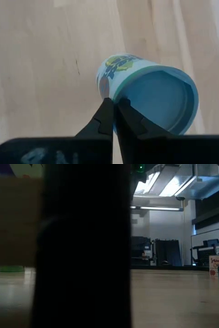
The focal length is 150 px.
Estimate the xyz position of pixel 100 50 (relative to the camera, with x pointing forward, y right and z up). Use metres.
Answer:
(0.218, -0.014, 0.047)

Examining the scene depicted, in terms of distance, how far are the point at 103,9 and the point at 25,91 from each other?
170mm

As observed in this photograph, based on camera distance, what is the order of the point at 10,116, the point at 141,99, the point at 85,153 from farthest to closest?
the point at 10,116 → the point at 141,99 → the point at 85,153

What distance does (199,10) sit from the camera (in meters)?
0.228

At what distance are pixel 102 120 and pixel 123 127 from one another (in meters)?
0.015

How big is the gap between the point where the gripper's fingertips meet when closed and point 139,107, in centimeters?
2.0

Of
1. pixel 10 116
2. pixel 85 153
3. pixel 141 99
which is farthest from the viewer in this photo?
pixel 10 116

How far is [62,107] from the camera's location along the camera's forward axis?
0.212 meters

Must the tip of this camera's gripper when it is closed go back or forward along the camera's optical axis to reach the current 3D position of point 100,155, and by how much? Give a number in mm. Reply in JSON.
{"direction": "back", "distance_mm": 75}

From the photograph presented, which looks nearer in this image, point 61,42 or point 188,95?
point 188,95

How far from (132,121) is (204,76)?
0.660 feet

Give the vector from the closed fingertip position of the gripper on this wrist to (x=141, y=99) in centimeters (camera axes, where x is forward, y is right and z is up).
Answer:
(0.5, 2.0, 0.4)

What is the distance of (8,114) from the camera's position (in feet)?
0.681

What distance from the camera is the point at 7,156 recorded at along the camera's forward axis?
3.4 cm

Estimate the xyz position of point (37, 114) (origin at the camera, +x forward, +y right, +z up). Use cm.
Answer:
(21.0, -10.6, -4.7)

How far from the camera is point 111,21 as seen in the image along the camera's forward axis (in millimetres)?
221

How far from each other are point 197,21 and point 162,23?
0.174 ft

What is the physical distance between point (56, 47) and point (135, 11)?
5.14 inches

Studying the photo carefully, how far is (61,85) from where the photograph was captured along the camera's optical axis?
21.3cm

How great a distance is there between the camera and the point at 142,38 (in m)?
0.222

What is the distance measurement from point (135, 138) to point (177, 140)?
0.028 metres

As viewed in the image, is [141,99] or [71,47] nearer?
[141,99]

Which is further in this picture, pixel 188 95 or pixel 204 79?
pixel 204 79

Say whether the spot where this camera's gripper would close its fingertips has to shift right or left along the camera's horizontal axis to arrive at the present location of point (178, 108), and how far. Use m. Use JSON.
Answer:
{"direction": "right", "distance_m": 0.051}

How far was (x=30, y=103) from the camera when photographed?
0.688ft

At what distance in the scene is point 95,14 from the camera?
0.721 ft

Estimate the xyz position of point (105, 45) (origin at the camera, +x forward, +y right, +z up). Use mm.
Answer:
(219, -6, 54)
